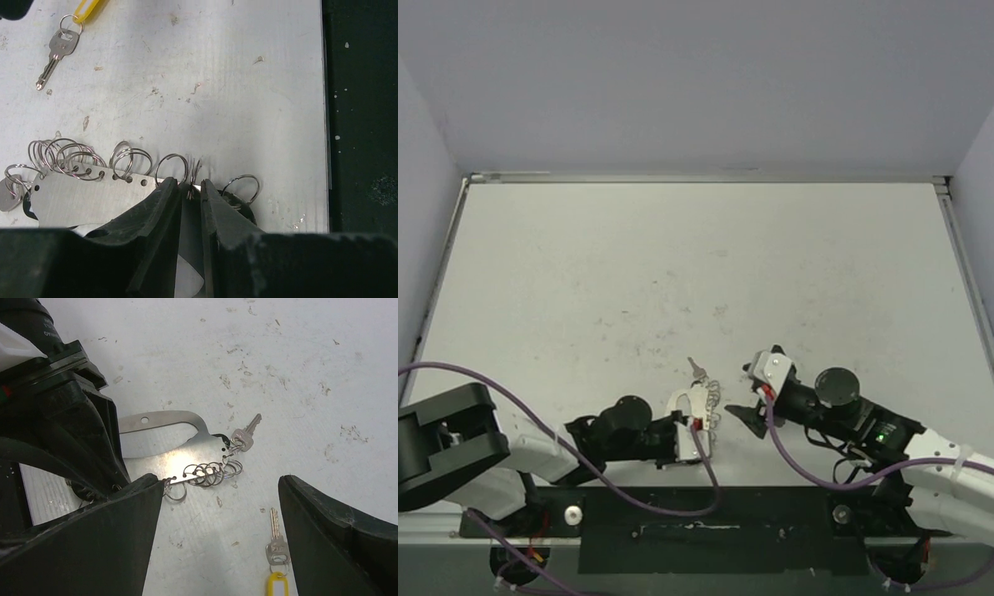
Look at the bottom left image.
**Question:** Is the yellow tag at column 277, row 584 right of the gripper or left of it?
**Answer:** Right

